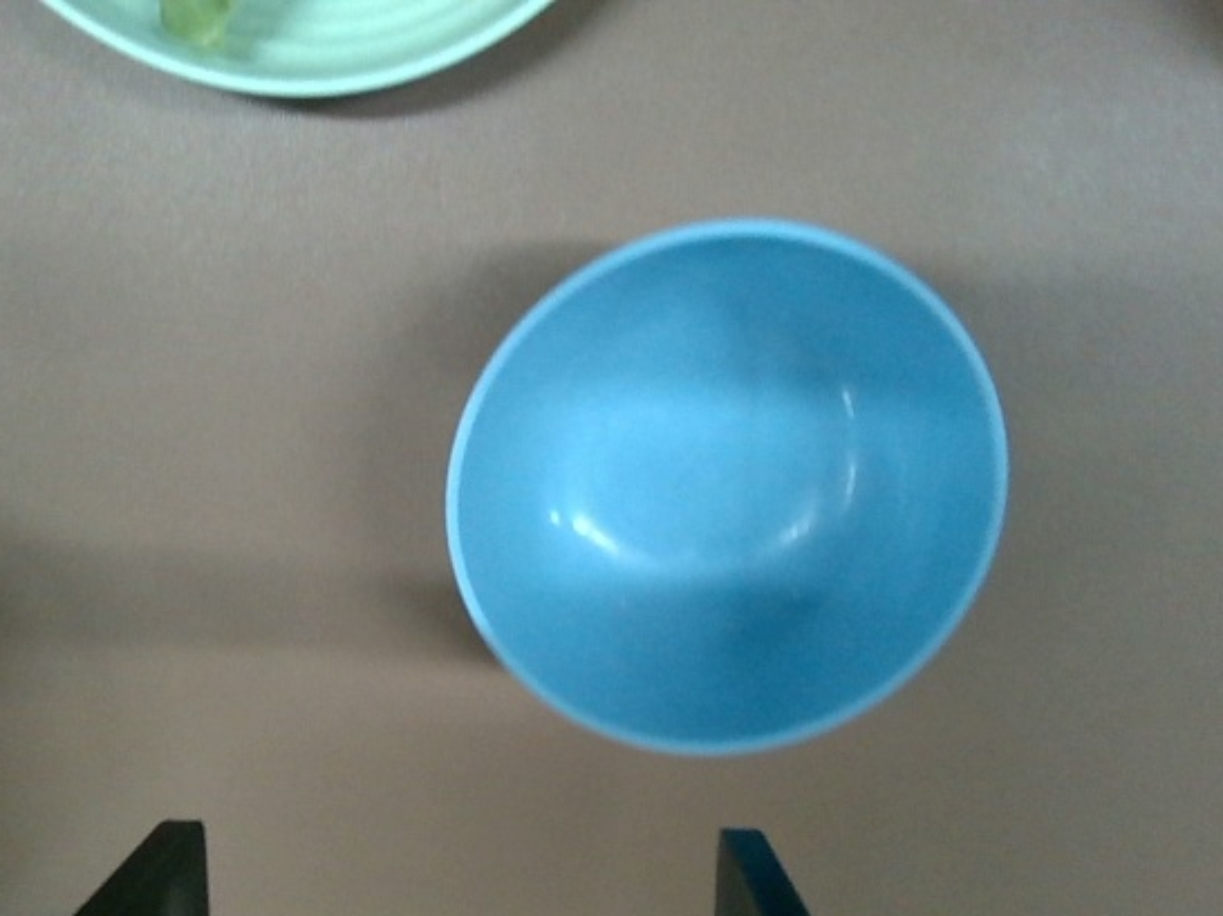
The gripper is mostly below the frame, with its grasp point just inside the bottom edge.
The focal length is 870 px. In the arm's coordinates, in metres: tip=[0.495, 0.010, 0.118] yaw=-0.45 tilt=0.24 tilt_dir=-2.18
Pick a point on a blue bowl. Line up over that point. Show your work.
Blue bowl: at (726, 487)
Where the gripper would land: (500, 615)
Error right in the picture ≈ 0.069 m
Error up in the picture ≈ 0.045 m
Picture right, in the arm's axes = (cos(yaw), sin(yaw)) = (cos(-0.45), sin(-0.45)) = (0.900, -0.435)
Picture up, in the arm's axes = (-sin(yaw), cos(yaw)) = (0.435, 0.900)
Move = error right · picture right + error up · picture up = 0.069 · (0.900, -0.435) + 0.045 · (0.435, 0.900) = (0.082, 0.010) m
New position = tip + move = (0.495, 0.010) + (0.082, 0.010) = (0.577, 0.020) m
Length of the move = √(0.082² + 0.010²) = 0.083 m
Lined up before the move (within 0.02 m)? 0.083 ≥ 0.02, so no
